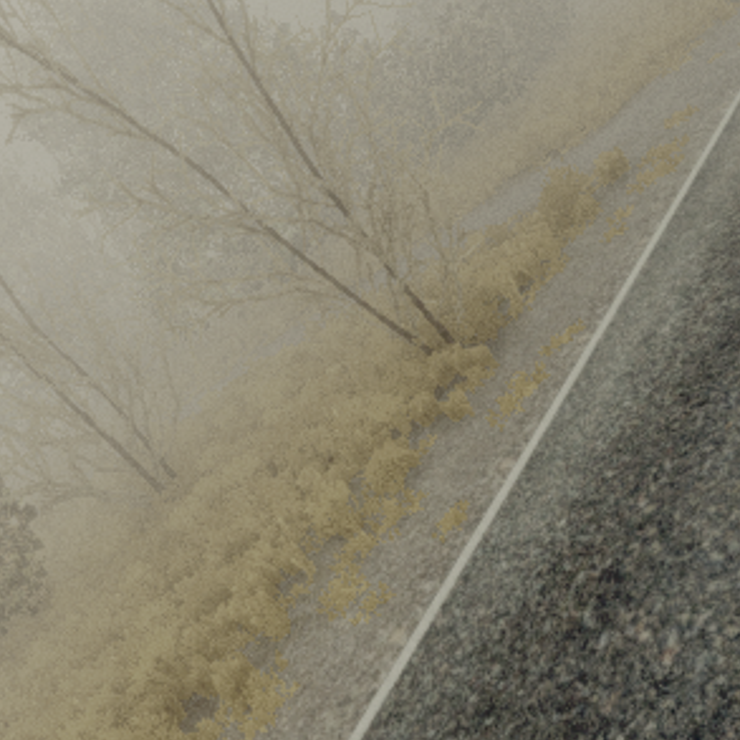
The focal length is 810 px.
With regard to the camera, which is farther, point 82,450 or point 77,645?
point 82,450

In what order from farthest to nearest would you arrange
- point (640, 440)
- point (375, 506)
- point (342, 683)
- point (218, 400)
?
point (218, 400)
point (375, 506)
point (342, 683)
point (640, 440)

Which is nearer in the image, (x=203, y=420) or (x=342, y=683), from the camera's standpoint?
(x=342, y=683)

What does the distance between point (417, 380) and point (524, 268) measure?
2548mm

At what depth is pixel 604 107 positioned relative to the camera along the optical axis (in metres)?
17.9

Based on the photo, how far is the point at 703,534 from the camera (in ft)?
16.9

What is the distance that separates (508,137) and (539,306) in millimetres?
12152

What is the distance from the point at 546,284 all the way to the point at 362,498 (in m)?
4.09

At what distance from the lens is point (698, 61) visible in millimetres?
15682

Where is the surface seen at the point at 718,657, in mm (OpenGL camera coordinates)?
(1843, -1488, -4377)

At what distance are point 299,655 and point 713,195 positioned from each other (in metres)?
6.85

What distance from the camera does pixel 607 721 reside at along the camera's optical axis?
4.58m

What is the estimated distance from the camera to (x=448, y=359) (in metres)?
10.4

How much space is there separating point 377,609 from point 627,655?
10.5 feet

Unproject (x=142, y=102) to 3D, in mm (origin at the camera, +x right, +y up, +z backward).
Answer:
(-6761, 8089, -23680)

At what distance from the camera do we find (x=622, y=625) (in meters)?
5.05

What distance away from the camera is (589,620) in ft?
17.4

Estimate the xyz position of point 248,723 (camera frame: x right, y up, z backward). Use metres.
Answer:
(-1.04, -3.03, -7.47)

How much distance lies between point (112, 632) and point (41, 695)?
3.66ft

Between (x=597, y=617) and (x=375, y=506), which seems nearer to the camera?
(x=597, y=617)

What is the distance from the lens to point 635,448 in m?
6.41

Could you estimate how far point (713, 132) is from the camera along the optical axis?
37.9 feet

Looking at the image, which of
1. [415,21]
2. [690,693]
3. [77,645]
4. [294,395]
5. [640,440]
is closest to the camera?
[690,693]
